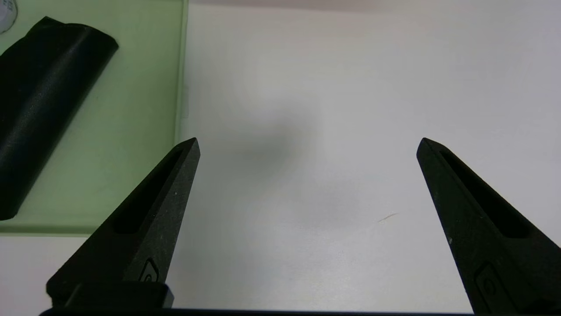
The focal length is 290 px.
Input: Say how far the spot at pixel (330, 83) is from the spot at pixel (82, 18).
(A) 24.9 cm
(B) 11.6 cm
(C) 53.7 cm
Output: (A)
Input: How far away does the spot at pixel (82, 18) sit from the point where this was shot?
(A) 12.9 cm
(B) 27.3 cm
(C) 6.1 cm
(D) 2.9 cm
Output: (B)
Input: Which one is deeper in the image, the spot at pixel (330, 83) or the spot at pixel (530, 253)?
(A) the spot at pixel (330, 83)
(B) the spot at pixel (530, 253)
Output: (A)
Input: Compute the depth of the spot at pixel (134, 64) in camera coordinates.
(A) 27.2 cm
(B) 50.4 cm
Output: (A)
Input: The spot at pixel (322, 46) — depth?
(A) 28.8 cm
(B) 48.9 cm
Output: (A)
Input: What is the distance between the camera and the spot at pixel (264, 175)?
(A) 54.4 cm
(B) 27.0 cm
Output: (B)
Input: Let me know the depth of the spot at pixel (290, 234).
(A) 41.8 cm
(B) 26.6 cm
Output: (B)
